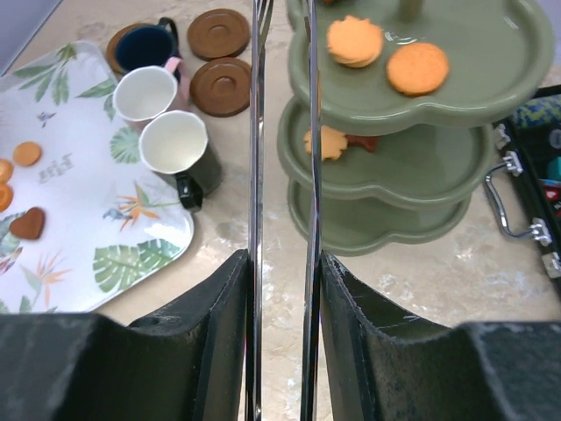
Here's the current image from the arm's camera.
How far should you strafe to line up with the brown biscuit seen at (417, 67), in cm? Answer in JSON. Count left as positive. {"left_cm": -9.2}
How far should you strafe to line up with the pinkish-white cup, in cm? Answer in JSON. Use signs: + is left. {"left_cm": 18.3}
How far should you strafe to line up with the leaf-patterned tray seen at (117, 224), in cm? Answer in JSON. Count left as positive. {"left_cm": 24.1}
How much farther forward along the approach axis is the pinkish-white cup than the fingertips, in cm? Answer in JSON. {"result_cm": 33.5}
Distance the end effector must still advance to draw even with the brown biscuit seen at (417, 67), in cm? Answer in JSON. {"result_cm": 15.0}
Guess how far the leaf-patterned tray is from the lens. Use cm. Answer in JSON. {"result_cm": 49.0}
